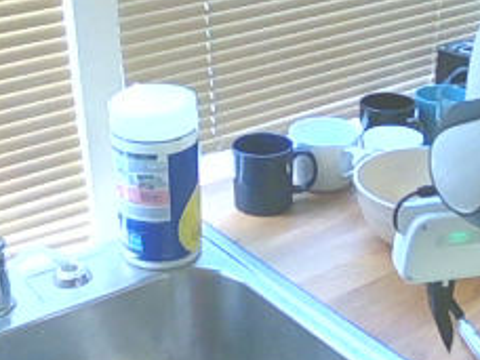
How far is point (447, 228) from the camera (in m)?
0.75
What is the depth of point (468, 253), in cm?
76.7
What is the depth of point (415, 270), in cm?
77.1
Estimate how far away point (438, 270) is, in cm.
77.3
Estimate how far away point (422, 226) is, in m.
0.75
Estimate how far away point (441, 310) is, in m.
0.80
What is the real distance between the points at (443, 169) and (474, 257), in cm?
19.5
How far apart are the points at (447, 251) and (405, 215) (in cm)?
5.2
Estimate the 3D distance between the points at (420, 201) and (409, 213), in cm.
1.5
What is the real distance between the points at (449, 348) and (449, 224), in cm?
15.4
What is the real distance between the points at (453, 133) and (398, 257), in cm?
20.1
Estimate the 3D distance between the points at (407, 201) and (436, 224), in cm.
3.3
